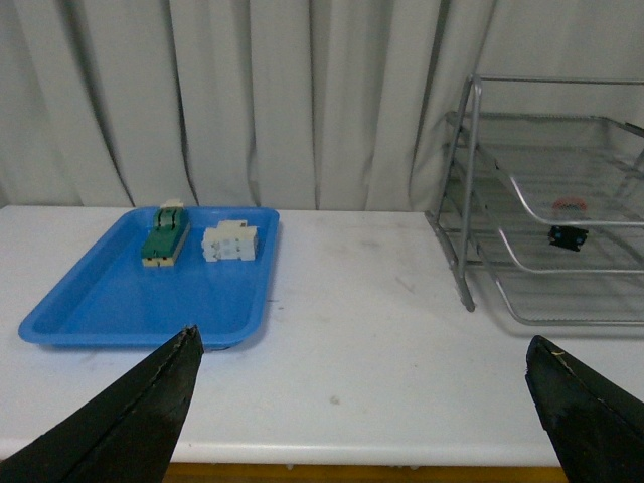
Report the depth value at the white block at pixel (x=228, y=243). Answer in a sentence.
The camera is 59.6 centimeters from the white block at pixel (x=228, y=243).
Give me the range from the camera to the green-and-cream block at pixel (x=164, y=233). Answer in a sentence.
It's 61.7 centimeters away.
How much distance separates the camera from the blue tray at pixel (x=100, y=303)? Answer in a sentence.
I'd estimate 52.8 centimeters.
How much more distant from the viewpoint is point (x=163, y=166) than point (x=214, y=409)? Answer in a sentence.
I'd say 31.8 centimeters.
So how far is the blue tray at pixel (x=100, y=303) from the bare white table at pixel (x=362, y=333)? Tell me briefly.
Close to 34.7 centimeters.
How far is the green-and-cream block at pixel (x=164, y=233) from the white block at pixel (x=228, y=243)? Tell me briefly.
10.8 centimeters
Which one is deeper in the image, the bare white table at pixel (x=362, y=333) or point (x=142, y=364)? Answer in a sentence.
The bare white table at pixel (x=362, y=333) is farther.
